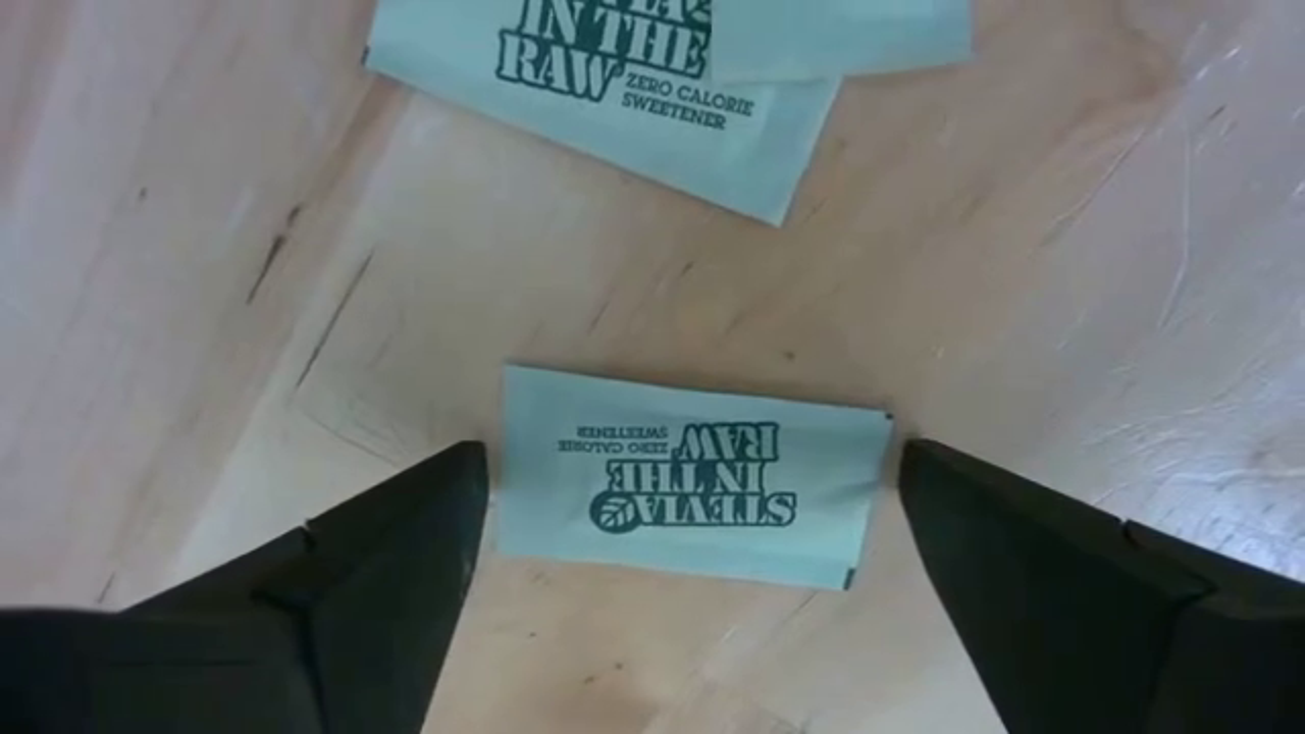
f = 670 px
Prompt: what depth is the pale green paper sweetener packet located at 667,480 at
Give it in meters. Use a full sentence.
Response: The range from the camera to the pale green paper sweetener packet located at 667,480 is 0.111 m.

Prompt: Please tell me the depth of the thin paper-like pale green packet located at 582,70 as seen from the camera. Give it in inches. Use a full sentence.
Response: The thin paper-like pale green packet located at 582,70 appears at a camera distance of 3.6 in.

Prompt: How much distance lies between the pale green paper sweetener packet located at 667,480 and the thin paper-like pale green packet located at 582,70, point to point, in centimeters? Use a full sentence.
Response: The direct distance between the pale green paper sweetener packet located at 667,480 and the thin paper-like pale green packet located at 582,70 works out to 6.4 cm.

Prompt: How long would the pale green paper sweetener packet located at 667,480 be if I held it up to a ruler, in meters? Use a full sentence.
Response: The length of the pale green paper sweetener packet located at 667,480 is about 0.062 m.

